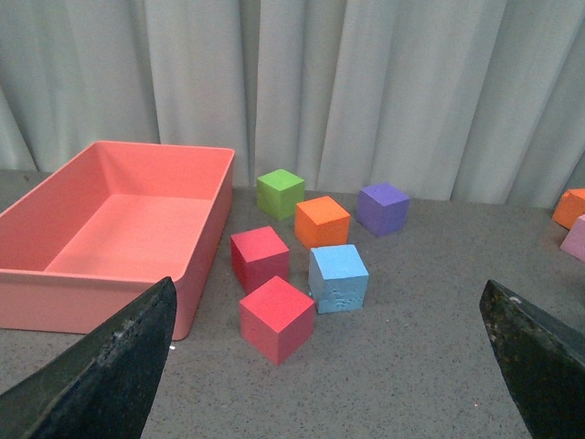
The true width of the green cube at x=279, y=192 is 0.082 meters.
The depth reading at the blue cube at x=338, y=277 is 0.430 meters.
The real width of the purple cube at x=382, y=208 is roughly 0.081 meters.
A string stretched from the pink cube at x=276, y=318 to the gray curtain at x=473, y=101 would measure 0.504 meters.
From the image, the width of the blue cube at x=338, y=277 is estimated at 0.078 meters.
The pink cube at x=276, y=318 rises 0.059 meters from the table.
